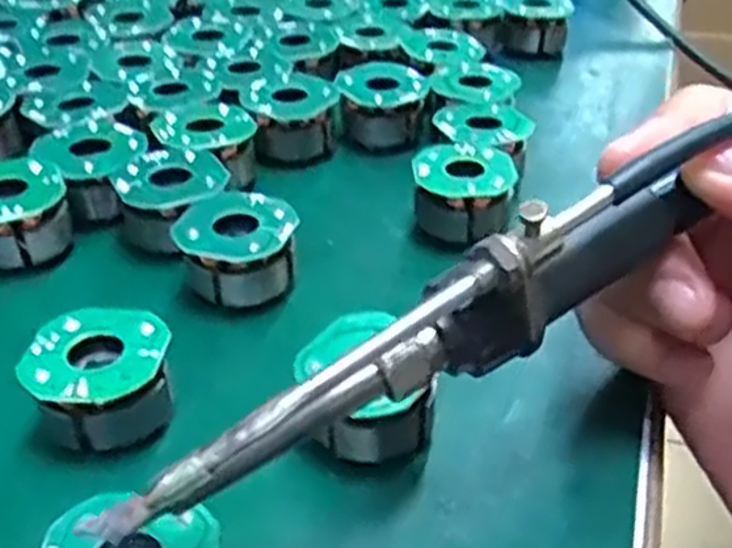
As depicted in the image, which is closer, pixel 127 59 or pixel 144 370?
pixel 144 370

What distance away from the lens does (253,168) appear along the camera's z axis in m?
0.313

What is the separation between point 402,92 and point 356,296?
0.301 feet

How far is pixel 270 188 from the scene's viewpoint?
1.026 ft

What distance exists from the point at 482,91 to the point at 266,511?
0.178 m

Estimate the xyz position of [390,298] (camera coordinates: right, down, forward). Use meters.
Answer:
(0.007, 0.007, 0.264)

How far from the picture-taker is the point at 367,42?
36.2cm

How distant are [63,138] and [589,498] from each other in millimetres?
193

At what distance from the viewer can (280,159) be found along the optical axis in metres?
0.317

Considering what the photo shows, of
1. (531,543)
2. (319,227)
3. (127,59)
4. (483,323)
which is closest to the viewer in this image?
(483,323)

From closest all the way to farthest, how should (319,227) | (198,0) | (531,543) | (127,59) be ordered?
(531,543), (319,227), (127,59), (198,0)

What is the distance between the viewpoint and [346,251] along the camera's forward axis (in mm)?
281

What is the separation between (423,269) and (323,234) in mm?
36

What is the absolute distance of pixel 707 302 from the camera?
7.18 inches

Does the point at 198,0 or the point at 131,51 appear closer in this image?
the point at 131,51

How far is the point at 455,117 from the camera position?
1.005ft

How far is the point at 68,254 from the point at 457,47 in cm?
16.5

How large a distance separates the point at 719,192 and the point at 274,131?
0.584ft

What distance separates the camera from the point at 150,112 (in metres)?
0.311

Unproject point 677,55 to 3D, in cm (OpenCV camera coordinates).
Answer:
(13.9, -9.8, 40.6)

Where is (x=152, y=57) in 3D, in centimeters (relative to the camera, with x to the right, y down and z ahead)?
(-7.5, -7.7, 34.7)

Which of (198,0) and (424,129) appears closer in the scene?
(424,129)

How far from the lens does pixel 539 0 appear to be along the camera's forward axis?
1.306 feet
